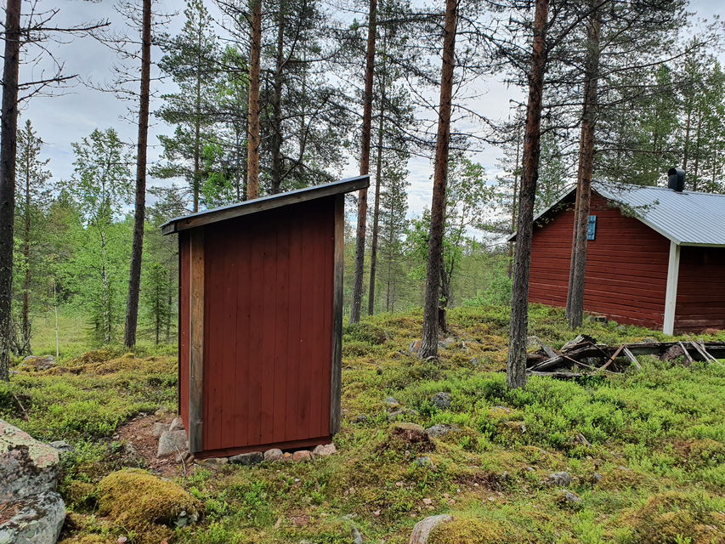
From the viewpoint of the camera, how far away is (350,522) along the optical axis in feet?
10.9

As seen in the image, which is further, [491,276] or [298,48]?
[491,276]

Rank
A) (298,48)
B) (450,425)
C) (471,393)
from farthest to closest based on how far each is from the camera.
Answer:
(298,48), (471,393), (450,425)

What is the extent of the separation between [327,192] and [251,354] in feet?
7.04

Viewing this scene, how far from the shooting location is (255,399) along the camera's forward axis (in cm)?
462

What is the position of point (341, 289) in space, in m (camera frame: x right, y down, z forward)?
(-0.26, 0.22, 4.77)

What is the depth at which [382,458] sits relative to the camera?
4.31m

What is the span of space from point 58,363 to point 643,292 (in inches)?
716

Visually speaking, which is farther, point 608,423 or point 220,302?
point 608,423

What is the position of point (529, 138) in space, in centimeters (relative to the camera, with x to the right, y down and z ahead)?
(274, -217, 626)

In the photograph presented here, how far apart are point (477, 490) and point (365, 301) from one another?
35.8 metres

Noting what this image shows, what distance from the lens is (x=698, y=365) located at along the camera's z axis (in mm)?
8164

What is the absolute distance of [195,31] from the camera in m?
12.3

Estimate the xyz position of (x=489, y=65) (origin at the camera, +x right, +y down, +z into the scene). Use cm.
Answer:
(240, -391, 726)

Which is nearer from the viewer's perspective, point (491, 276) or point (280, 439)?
point (280, 439)

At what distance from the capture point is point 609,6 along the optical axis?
332 inches

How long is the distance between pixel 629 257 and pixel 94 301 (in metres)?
21.7

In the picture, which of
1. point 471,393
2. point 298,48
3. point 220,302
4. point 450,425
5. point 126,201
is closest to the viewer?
point 220,302

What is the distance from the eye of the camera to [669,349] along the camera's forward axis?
8.94m

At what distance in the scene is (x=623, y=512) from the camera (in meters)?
3.19

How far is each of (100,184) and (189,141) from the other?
4350mm

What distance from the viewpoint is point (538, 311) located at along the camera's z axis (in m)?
16.5

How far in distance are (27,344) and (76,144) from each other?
7.48 meters
